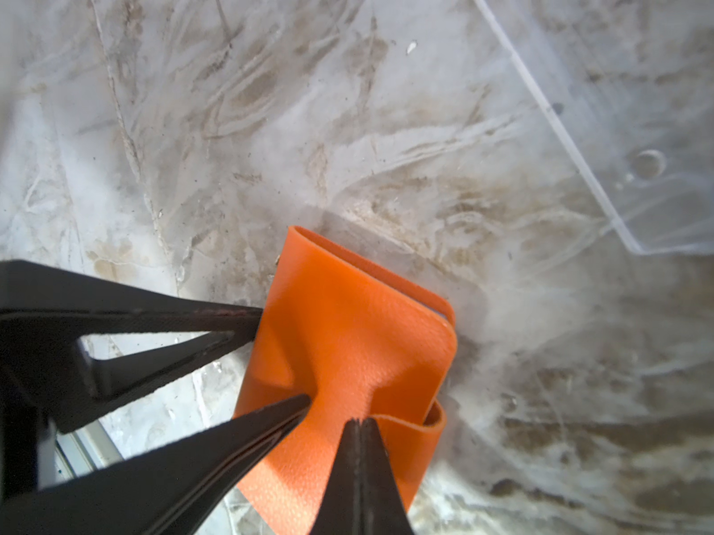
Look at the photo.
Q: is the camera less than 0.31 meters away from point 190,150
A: yes
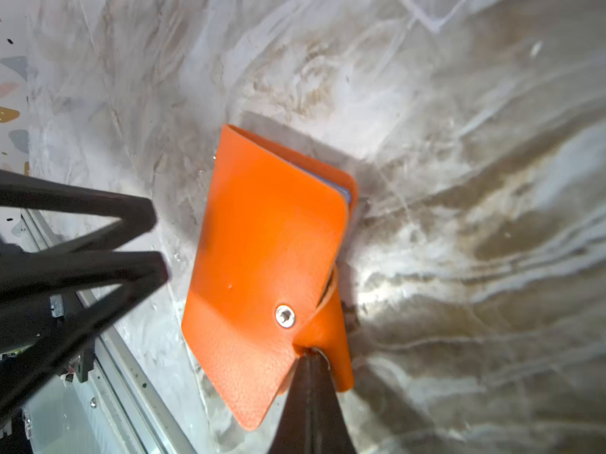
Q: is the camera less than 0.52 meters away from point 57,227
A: yes
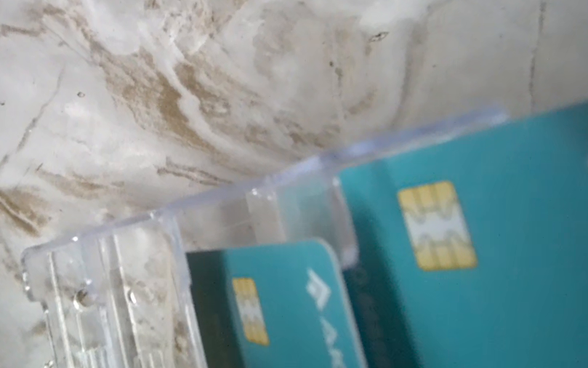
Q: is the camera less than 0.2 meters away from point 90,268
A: yes
